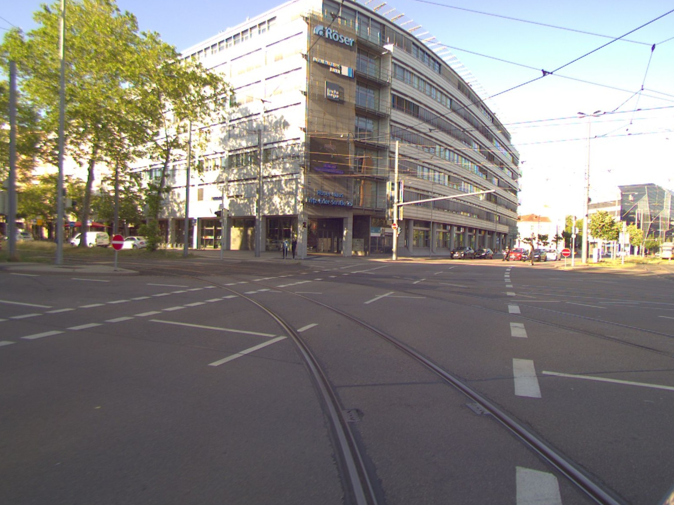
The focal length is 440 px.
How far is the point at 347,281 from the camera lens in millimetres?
15804

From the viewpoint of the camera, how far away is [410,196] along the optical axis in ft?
161

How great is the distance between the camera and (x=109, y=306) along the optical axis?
31.2 ft

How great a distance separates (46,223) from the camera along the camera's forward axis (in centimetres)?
7370

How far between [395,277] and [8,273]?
1389 cm

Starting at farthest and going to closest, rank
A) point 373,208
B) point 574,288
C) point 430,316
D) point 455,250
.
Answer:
point 455,250 → point 373,208 → point 574,288 → point 430,316

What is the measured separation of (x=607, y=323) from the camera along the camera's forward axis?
8251mm

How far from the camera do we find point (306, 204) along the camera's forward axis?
41.4m

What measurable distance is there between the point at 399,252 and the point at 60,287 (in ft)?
136

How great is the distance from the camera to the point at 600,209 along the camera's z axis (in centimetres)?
4908

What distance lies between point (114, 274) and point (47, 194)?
68.1 metres

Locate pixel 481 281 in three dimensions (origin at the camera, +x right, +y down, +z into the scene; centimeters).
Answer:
(583, 112, 1735)

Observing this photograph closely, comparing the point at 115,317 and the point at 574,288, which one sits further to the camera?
the point at 574,288

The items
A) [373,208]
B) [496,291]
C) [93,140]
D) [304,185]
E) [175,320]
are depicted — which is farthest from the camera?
[373,208]

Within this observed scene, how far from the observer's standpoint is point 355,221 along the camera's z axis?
161ft

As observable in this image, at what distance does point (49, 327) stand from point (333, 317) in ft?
15.4

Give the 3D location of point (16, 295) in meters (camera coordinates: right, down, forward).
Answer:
(-7.82, 1.01, 10.95)

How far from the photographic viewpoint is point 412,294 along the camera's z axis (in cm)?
1229

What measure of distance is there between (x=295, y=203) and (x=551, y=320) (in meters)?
34.7

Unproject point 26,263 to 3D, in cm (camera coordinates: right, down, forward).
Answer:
(-1378, 45, 1991)

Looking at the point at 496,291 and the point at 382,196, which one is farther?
the point at 382,196

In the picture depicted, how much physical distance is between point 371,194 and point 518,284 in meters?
32.3

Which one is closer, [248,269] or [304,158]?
[248,269]
